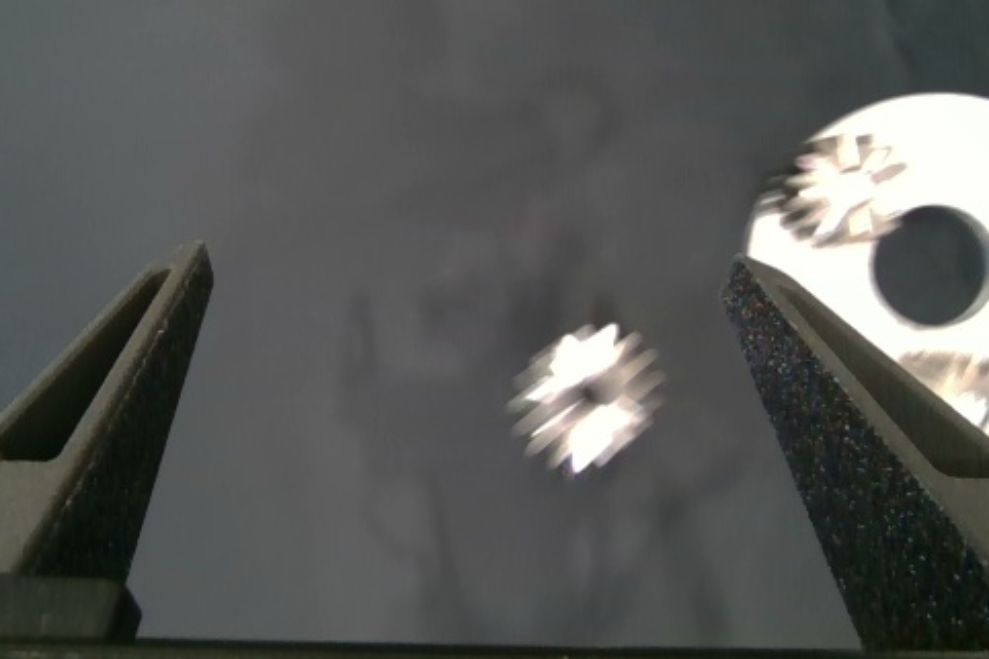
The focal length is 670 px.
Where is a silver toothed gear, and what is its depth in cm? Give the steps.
Location: (587, 403)
Opposite edges: (528, 455), (642, 342)
Size in pixels = √((642 - 528)² + (455 - 342)²) = 161 px
Physical size ≈ 7.1 cm
Distance from the camera = focal length × physical size / size in pixels = 670 × 7.1 / 161 = 29.5 cm
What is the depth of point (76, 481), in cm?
7.4
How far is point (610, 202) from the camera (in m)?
0.295
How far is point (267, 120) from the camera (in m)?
0.312
